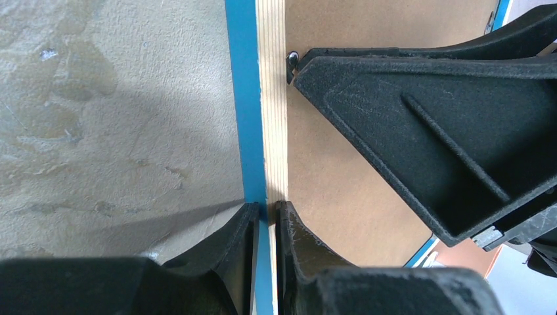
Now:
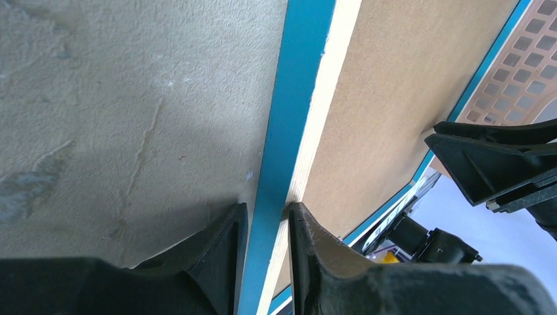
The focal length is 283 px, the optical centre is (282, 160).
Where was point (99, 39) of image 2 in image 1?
[195, 179]
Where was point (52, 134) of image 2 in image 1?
[163, 228]
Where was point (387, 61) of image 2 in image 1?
[365, 174]
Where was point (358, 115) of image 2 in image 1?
[348, 213]
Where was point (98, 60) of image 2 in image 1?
[192, 189]
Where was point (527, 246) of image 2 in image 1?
out of view
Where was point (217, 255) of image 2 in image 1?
on the gripper
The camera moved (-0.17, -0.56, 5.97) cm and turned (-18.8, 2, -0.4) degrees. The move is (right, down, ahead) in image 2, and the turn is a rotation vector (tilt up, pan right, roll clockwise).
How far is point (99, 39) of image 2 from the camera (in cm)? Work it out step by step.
In image 1: (195, 179)
Lens distortion: small
With the camera's turn undone = (195, 179) rotated by (18.8, -2, 0.4) degrees = (181, 83)
Disparity in x = 181 − 99 = 82 px
Pixels from centre = 181 − 282 = -101 px
Depth = (focal length × move right − pixels from centre × move ahead) / disparity = (283 × (-0.17) − (-101) × 5.97) / 82 = (-48.11 − (-602.97)) / 82 = 554.86 / 82 = 6.8 cm
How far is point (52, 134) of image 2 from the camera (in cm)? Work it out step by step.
In image 1: (163, 228)
Lens distortion: small
With the camera's turn undone = (163, 228) rotated by (18.8, -2, 0.4) degrees = (154, 133)
Disparity in x = 154 − 52 = 102 px
Pixels from centre = 154 − 282 = -128 px
Depth = (focal length × move right − pixels from centre × move ahead) / disparity = (283 × (-0.17) − (-128) × 5.97) / 102 = (-48.11 − (-764.16)) / 102 = 716.05 / 102 = 7.0 cm
